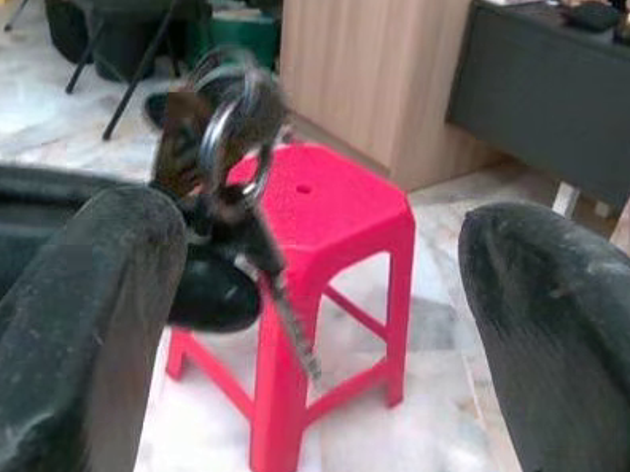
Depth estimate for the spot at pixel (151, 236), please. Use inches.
3.3 in
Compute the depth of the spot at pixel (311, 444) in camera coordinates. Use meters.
1.095 m
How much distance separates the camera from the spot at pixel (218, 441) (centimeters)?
107.7 cm
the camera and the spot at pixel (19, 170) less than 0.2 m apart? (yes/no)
yes
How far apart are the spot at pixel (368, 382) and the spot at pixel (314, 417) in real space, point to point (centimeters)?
12.5 cm
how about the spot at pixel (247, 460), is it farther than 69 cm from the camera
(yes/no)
yes
